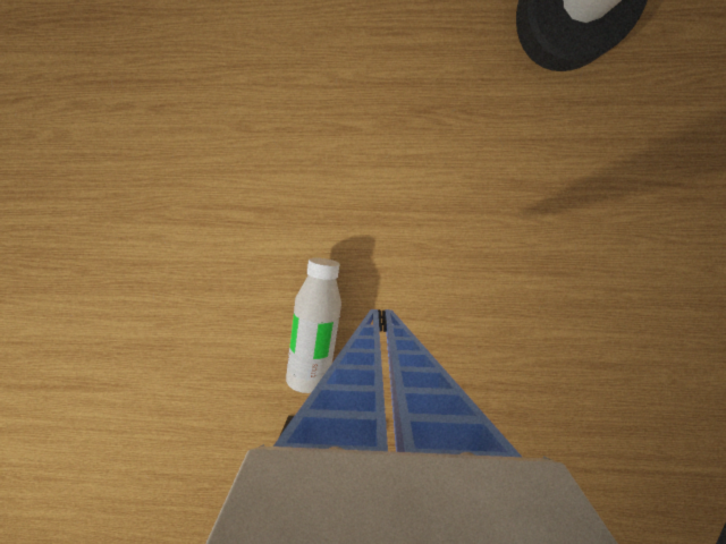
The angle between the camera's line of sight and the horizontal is 76 deg.
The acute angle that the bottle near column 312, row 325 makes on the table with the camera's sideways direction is 80 deg.
